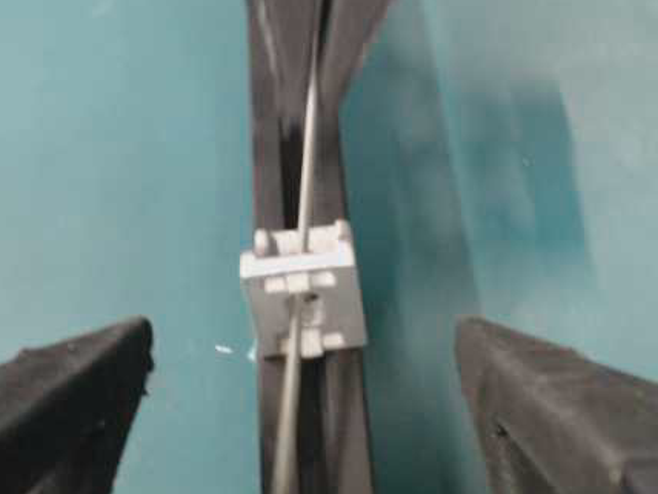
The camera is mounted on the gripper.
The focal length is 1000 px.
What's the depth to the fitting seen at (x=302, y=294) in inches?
Approximately 6.7 in.
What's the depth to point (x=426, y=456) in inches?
Approximately 8.3 in.
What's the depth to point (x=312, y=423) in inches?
Approximately 7.1 in.
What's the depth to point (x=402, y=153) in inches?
Approximately 10.3 in.
